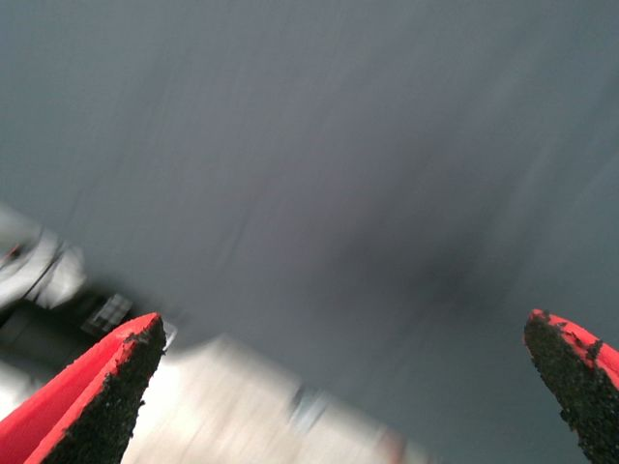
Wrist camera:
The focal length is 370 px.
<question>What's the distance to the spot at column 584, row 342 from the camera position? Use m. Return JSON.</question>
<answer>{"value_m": 0.079}</answer>
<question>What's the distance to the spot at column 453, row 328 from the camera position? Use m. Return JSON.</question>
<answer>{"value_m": 0.209}</answer>
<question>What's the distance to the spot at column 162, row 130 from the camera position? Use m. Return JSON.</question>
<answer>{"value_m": 0.187}</answer>
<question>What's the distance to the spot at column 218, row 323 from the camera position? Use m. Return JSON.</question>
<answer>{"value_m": 0.216}</answer>
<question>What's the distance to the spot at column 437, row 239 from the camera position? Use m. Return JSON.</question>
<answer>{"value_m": 0.196}</answer>
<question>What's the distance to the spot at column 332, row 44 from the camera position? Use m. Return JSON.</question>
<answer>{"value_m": 0.173}</answer>
